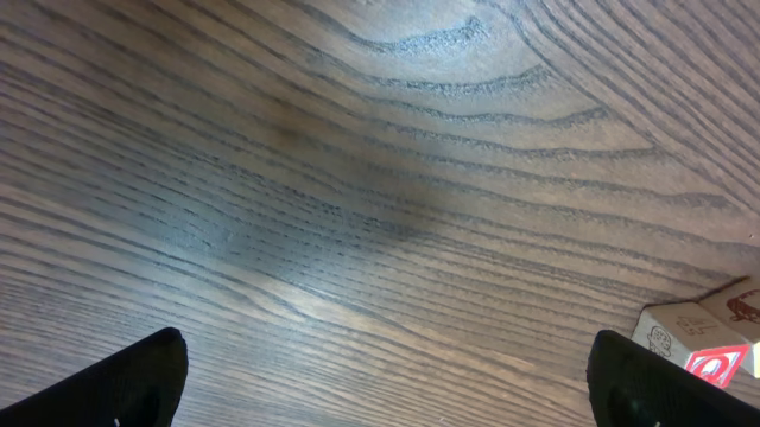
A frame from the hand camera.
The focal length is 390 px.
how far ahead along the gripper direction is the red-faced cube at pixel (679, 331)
2.7 in

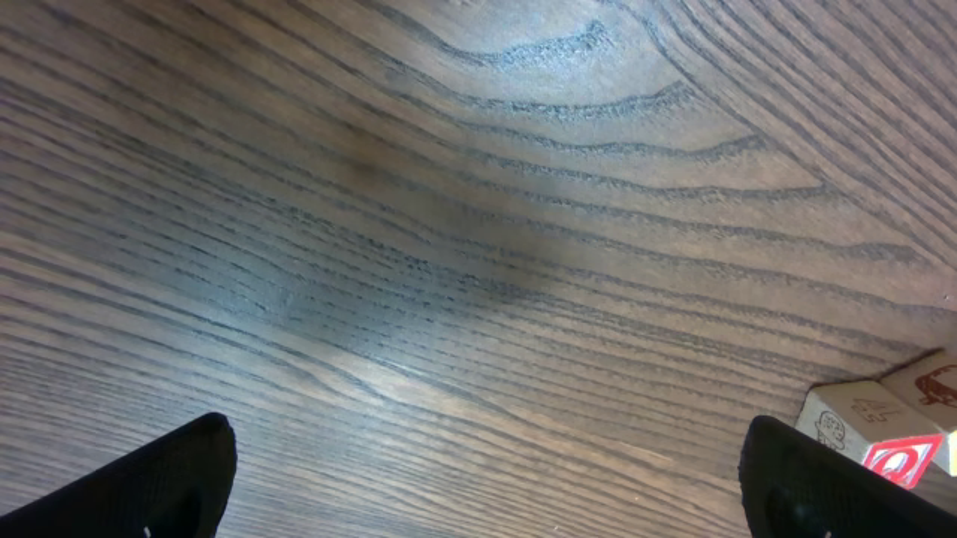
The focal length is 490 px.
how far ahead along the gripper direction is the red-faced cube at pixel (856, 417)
2.7 in

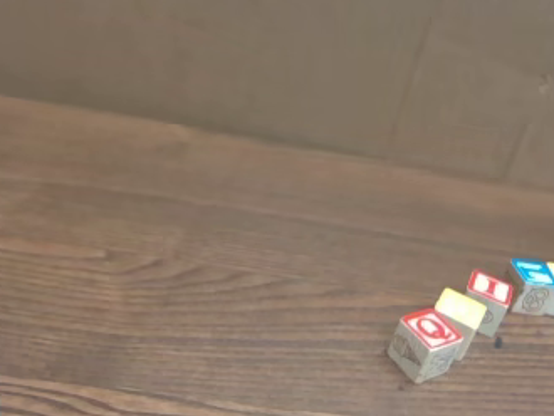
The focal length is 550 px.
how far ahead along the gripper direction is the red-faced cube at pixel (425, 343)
7.3 in

